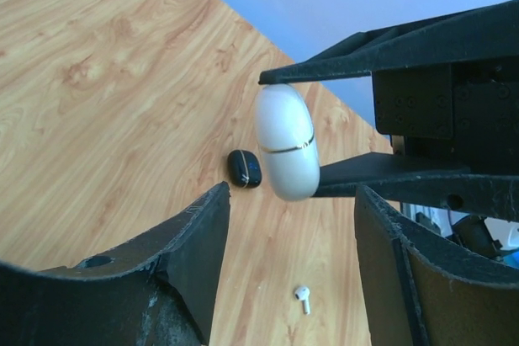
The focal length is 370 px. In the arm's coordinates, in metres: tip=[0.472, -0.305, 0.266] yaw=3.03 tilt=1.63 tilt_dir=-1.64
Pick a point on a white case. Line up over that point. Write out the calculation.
White case: pixel (288, 141)
Spot straight below the gripper: (114, 334)
Gap right in the image ≈ -0.005 m, after correcting for the viewing angle (in raw pixels, the point is right of the landing spot)
Gap up in the image ≈ 0.022 m
Image right, in the arm's axes = (cos(yaw), sin(yaw)) = (cos(3.03), sin(3.03)) = (-0.994, 0.111)
Image up, in the arm's axes = (-sin(yaw), cos(yaw)) = (-0.111, -0.994)
Move = gap right × image right + gap up × image up = -0.005 × (-0.994, 0.111) + 0.022 × (-0.111, -0.994) = (0.003, -0.022) m
Goal = tip + move = (0.472, -0.305) + (0.003, -0.022) = (0.475, -0.327) m
Length of the move = √(0.003² + (-0.022)²) = 0.022 m
Lined up before moving (within 0.02 m)? 0.022 ≥ 0.02, so no
